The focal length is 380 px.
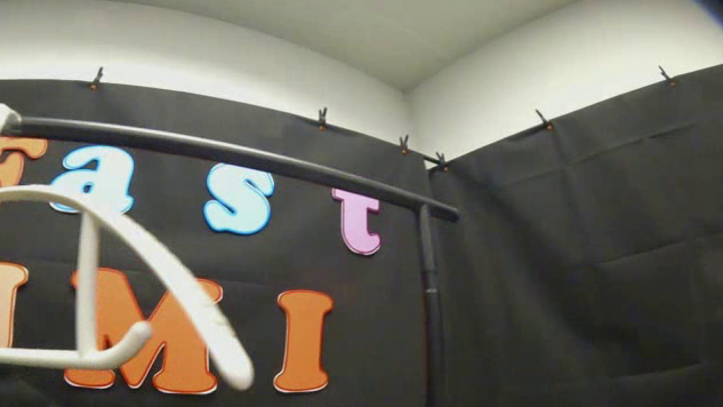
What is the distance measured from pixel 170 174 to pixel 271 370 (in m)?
0.786

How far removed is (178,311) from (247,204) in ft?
1.653

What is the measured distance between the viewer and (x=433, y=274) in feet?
1.292

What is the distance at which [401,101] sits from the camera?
11.179 feet

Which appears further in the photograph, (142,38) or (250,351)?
(142,38)

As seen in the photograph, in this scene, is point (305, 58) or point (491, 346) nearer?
point (491, 346)

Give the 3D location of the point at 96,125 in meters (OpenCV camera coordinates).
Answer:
(-0.211, -0.090, 0.244)

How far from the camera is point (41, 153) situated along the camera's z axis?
0.818 meters

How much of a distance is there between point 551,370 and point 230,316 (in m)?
1.104

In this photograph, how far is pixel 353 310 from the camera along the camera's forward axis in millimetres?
1206

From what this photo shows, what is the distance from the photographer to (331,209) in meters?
1.422

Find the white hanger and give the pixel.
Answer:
(81, 276)

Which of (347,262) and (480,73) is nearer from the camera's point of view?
(347,262)

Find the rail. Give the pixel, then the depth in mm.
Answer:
[183,144], 293 mm

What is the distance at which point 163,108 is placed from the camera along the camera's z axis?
1.257 metres

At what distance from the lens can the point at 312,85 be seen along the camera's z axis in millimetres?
2656

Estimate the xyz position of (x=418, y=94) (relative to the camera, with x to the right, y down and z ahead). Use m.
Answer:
(0.561, -1.150, 3.235)

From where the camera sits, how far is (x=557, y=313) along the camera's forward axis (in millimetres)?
1153

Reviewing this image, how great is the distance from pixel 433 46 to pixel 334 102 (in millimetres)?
1077
